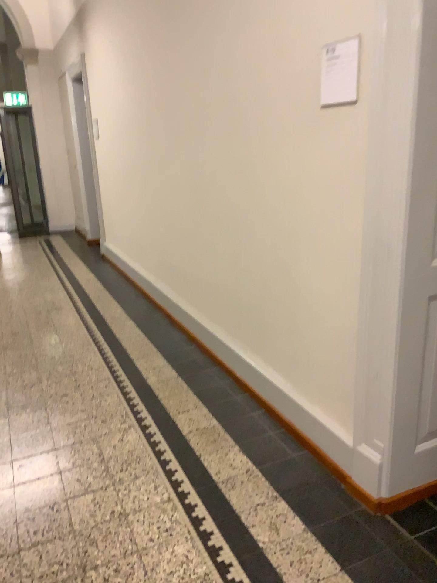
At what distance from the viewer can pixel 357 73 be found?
1.69 m

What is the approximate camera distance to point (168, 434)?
2.44 meters

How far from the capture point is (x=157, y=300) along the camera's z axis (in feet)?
14.7

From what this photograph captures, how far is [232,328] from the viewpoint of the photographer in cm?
301

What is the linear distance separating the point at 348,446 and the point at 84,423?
139 cm

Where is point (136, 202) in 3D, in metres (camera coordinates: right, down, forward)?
(-0.79, -0.80, 4.69)

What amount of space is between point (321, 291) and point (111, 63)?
149 inches

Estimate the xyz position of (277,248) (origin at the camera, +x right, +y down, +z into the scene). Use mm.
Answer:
(295, -181, 2367)

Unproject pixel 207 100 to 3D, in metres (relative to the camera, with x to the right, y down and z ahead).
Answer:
(-0.06, -1.11, 2.89)

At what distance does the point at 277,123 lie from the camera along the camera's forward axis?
2.21m

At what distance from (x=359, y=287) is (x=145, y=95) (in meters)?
2.94

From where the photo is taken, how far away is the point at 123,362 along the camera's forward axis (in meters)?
3.29

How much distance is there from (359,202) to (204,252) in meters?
1.66

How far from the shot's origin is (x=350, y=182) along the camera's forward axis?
182 cm

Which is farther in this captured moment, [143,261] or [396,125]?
[143,261]

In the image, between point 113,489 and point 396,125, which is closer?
point 396,125

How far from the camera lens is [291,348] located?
7.80 ft

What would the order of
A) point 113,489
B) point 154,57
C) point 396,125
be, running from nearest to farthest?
1. point 396,125
2. point 113,489
3. point 154,57

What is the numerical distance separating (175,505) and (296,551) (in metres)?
0.53

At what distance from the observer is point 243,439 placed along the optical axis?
7.84ft

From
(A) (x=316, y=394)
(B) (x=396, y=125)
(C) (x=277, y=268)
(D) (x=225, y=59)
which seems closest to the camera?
(B) (x=396, y=125)

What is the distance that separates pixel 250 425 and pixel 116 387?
0.93 meters
